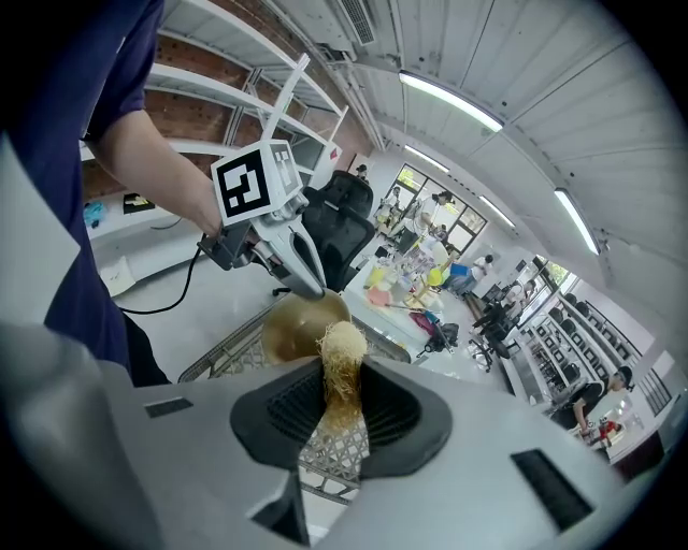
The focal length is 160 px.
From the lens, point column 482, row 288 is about 442 cm away.
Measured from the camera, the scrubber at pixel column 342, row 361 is 9 cm away.
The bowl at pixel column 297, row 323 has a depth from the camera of 22 cm.
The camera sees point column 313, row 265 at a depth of 23 cm.
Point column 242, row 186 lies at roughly 12 cm from the camera.
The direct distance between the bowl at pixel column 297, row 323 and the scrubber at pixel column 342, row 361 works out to 14 cm.
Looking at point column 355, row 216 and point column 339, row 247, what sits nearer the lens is point column 355, row 216.
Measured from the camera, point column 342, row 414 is 9 cm away.
